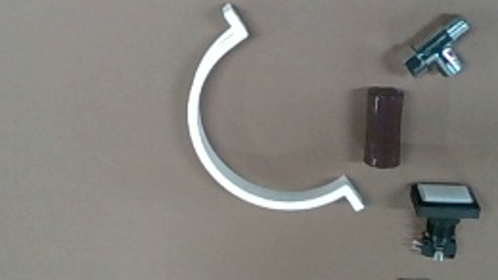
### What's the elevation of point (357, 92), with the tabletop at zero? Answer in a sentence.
Its height is 0mm.

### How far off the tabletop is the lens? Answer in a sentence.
The camera is at 600mm.

